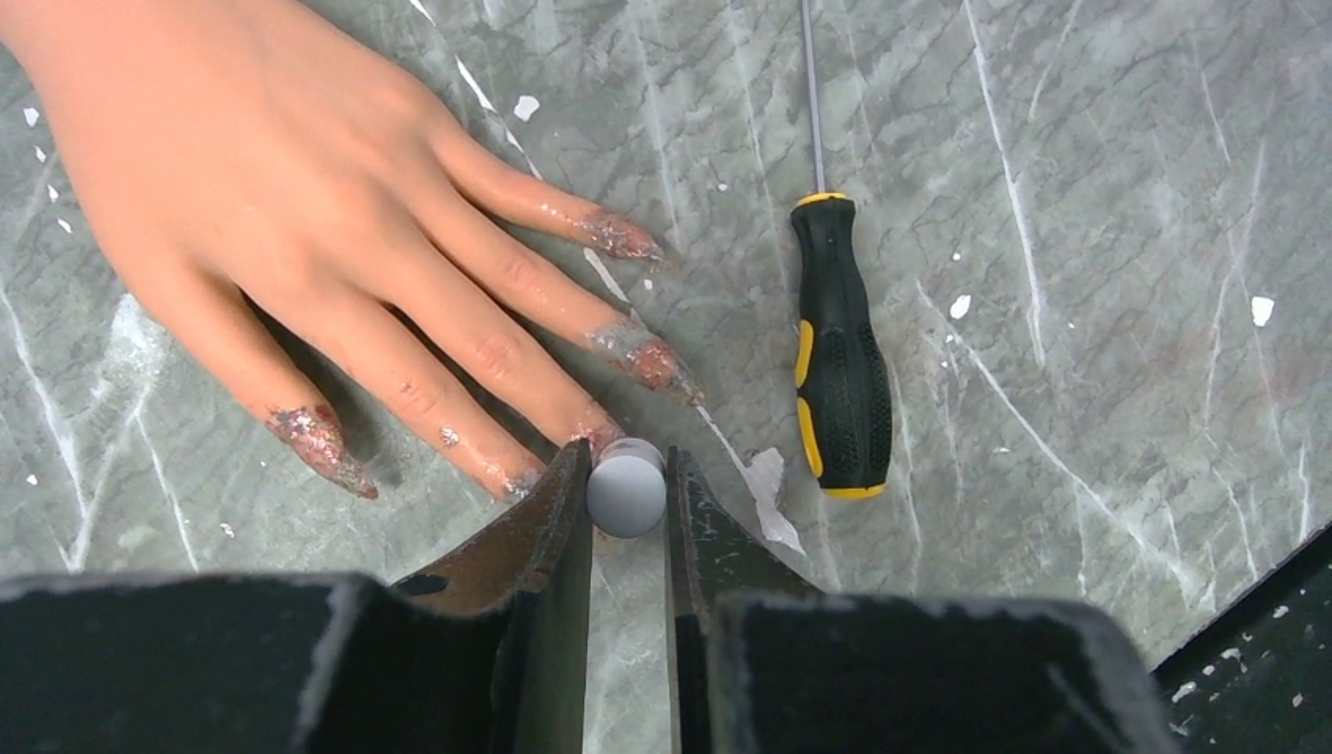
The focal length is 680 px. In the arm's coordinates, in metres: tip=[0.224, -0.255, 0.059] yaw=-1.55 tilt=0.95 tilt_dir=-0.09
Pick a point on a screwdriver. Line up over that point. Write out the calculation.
Screwdriver: at (844, 407)
Where the gripper would land: (636, 460)
Offset right in the image ~ 0.057 m
Offset up in the image ~ 0.012 m
Image right, in the arm's axes = (cos(yaw), sin(yaw)) = (cos(-1.55), sin(-1.55)) = (0.021, -1.000)
Image up, in the arm's axes = (-sin(yaw), cos(yaw)) = (1.000, 0.021)
Move = offset right * image right + offset up * image up = 0.057 * (0.021, -1.000) + 0.012 * (1.000, 0.021) = (0.013, -0.057) m
New position = tip + move = (0.224, -0.255) + (0.013, -0.057) = (0.237, -0.312) m
Distance to move = sqrt(0.013**2 + (-0.057)**2) = 0.058 m
Already lined up (within 0.02 m)? 0.058 >= 0.02, so no
